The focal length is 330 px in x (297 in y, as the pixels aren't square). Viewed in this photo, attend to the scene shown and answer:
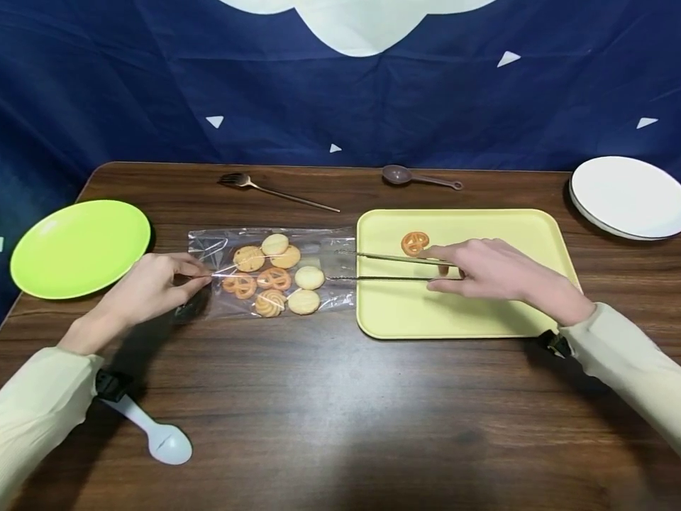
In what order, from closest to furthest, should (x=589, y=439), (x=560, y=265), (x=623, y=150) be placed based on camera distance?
(x=589, y=439) < (x=560, y=265) < (x=623, y=150)

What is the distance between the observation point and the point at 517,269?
1.054ft

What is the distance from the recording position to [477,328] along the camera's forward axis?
16.34 inches

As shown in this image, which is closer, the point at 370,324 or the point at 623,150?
the point at 370,324

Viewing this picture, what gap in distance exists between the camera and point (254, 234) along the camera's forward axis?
0.512 metres

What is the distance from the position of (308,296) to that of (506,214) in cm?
34.0

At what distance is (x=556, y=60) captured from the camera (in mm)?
383

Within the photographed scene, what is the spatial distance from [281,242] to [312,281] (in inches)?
3.41

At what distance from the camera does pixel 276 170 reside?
589 millimetres

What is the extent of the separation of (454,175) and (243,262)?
38.2 cm

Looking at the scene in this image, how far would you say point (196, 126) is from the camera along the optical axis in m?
0.520

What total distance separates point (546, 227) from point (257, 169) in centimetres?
48.7

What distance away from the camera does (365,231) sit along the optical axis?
1.649 ft

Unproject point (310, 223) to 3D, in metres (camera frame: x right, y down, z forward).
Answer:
(-0.045, -0.055, 0.526)

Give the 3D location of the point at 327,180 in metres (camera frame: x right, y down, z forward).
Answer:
(-0.021, -0.142, 0.571)

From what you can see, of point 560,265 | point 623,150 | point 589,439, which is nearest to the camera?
point 589,439

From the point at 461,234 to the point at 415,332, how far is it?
189mm

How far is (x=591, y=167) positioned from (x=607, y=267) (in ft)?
0.617

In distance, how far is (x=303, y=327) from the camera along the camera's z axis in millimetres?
445

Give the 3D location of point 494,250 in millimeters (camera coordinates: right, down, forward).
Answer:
(163, -6, 340)

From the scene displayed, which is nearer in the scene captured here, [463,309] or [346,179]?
[463,309]

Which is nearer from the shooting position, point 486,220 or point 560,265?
point 560,265

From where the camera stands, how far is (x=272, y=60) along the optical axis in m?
0.400
